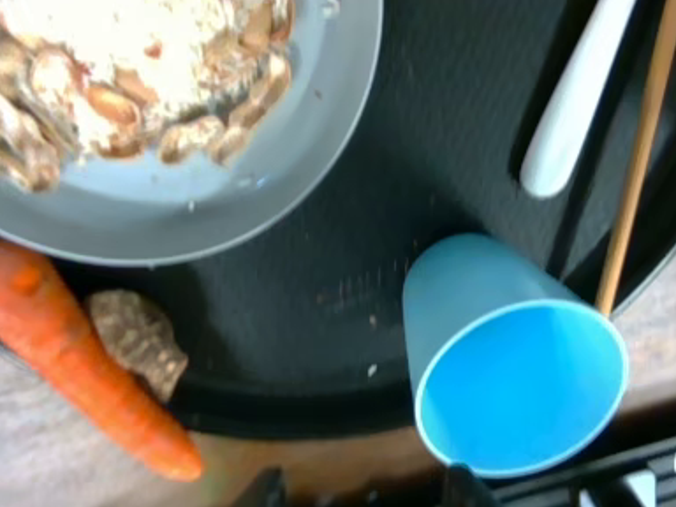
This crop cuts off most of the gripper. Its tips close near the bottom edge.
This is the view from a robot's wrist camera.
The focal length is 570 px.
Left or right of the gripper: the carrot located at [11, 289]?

left

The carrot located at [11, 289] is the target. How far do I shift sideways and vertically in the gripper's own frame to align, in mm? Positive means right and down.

(-135, 21)

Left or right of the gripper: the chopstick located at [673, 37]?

right

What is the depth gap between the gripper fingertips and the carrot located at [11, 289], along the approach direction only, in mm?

122

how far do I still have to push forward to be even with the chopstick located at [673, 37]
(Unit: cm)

16.9

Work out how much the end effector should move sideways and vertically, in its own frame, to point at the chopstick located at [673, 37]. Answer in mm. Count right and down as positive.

(117, -64)

